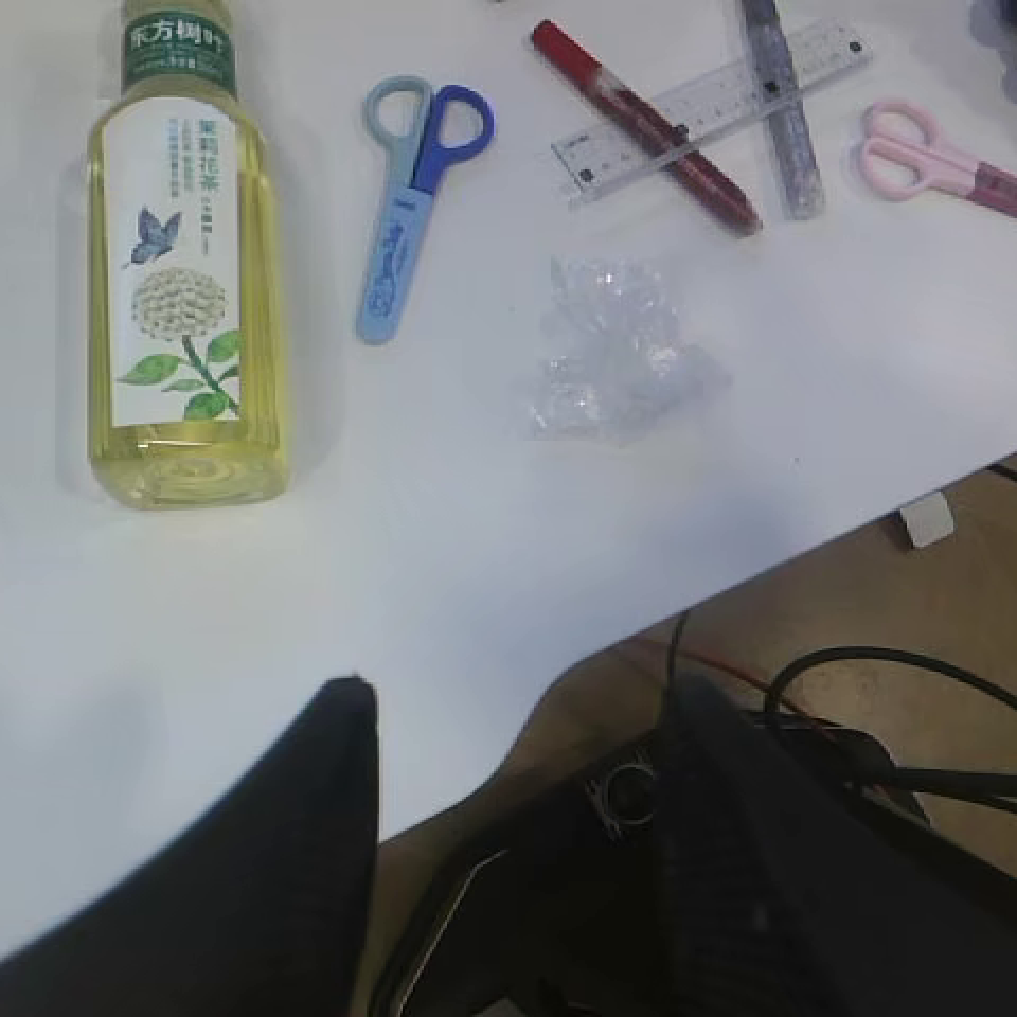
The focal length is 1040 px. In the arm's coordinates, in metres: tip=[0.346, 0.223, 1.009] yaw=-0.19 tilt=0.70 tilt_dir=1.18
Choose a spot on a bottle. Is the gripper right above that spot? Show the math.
Bottle: at (187, 278)
Going straight down, the gripper lands at: (385, 793)
Error right in the image ≈ -0.073 m
Error up in the image ≈ 0.156 m
Image right, in the arm's axes = (cos(yaw), sin(yaw)) = (cos(-0.19), sin(-0.19)) = (0.982, -0.189)
Image up, in the arm's axes = (-sin(yaw), cos(yaw)) = (0.189, 0.982)
Move = error right · image right + error up · image up = -0.073 · (0.982, -0.189) + 0.156 · (0.189, 0.982) = (-0.042, 0.167) m
New position = tip + move = (0.346, 0.223) + (-0.042, 0.167) = (0.304, 0.390) m
Distance to move = √((-0.042)² + 0.167²) = 0.172 m
Lined up (within 0.02 m)? 0.172 ≥ 0.02, so no
